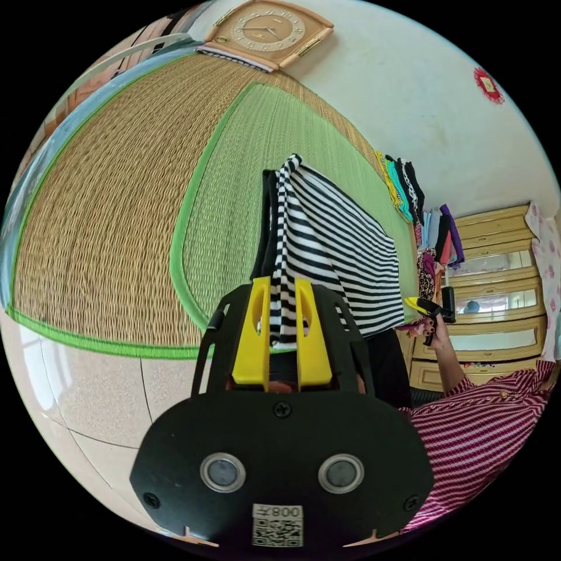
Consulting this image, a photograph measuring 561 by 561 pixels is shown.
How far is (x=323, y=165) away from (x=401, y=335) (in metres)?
1.792

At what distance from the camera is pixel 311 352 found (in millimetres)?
73

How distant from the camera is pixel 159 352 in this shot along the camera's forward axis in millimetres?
152

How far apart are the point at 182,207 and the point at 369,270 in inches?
18.93

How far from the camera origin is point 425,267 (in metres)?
1.069

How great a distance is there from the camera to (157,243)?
0.164 metres

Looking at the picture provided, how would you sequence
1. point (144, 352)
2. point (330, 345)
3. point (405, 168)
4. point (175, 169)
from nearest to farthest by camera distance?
point (330, 345) → point (144, 352) → point (175, 169) → point (405, 168)

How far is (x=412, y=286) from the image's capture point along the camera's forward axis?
2.947 feet

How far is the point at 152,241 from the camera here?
161 mm

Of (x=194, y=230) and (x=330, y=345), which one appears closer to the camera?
(x=330, y=345)

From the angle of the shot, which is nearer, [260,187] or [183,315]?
[183,315]

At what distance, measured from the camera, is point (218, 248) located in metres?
0.210

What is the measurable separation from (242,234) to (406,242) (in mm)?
1136

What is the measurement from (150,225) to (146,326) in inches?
4.88

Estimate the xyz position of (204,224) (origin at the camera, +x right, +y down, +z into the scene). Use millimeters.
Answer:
(-109, -84, 201)

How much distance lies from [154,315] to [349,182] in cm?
64.2

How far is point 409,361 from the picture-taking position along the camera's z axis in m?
1.484

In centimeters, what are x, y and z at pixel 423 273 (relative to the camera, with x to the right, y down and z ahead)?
(114.6, -9.9, 105.2)

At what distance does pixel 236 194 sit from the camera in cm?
23.4

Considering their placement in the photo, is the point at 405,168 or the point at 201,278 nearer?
the point at 201,278

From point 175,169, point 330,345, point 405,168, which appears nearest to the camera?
point 330,345

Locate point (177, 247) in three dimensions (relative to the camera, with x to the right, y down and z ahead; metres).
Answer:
(-0.133, -0.048, 0.178)

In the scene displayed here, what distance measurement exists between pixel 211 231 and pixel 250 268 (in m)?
0.078
